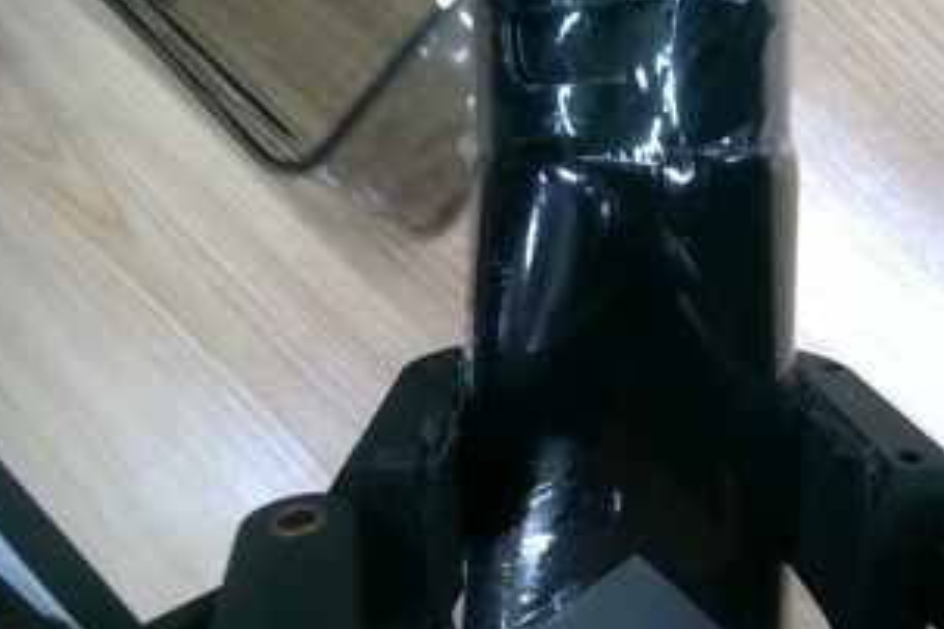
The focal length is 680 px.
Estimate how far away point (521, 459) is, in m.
0.081
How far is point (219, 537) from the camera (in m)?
0.233
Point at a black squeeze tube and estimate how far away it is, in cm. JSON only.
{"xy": [630, 499], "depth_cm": 7.9}
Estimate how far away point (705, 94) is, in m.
0.074
